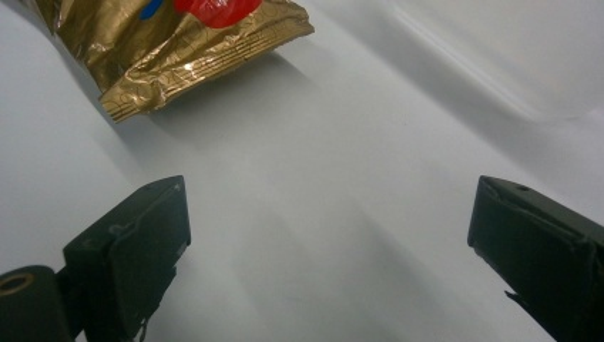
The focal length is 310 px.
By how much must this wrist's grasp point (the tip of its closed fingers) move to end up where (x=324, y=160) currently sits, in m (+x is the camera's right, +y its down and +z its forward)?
(0.002, -0.011, 0.033)

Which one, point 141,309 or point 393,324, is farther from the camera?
point 393,324

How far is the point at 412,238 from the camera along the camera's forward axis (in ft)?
0.437

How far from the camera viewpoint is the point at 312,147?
0.148m

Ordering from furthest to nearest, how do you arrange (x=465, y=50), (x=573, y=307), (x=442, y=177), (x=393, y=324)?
(x=465, y=50), (x=442, y=177), (x=393, y=324), (x=573, y=307)

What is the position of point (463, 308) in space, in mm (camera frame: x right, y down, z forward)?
(65, 55, 122)

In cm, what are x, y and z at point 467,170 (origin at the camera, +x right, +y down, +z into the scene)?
(8.2, 0.0, 15.1)

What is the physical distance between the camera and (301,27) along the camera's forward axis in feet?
0.471

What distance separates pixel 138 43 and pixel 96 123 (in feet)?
0.161

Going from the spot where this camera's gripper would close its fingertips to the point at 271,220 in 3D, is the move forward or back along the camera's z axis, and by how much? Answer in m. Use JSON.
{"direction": "forward", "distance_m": 0.018}

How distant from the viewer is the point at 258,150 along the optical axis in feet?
0.475

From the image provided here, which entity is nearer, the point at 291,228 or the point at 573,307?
the point at 573,307

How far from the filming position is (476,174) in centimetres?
15.1

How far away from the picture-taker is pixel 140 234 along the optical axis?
6.6 centimetres

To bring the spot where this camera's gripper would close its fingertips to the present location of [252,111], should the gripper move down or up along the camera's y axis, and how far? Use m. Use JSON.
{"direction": "up", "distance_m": 0.036}

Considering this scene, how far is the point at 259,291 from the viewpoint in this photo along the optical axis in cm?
11.8

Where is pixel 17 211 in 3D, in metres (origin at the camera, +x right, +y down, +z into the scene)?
(-0.112, 0.016, 0.122)

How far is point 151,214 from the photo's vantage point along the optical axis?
70 millimetres

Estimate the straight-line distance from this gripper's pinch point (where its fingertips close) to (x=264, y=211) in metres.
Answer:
0.034

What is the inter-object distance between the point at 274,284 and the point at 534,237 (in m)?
0.086

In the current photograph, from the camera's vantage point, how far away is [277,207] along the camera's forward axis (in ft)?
0.438

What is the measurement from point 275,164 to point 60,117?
4.00 inches

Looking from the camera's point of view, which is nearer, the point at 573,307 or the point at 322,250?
the point at 573,307

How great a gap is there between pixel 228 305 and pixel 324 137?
8.5 cm

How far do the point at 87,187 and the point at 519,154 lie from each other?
0.671 feet

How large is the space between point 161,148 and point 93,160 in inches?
1.12

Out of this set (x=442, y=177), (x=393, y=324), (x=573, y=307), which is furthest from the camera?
(x=442, y=177)
